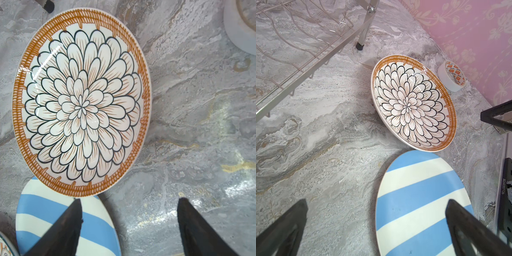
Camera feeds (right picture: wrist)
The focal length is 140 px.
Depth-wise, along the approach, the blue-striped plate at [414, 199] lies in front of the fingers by 10 centimeters.
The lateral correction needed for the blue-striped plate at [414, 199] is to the right.
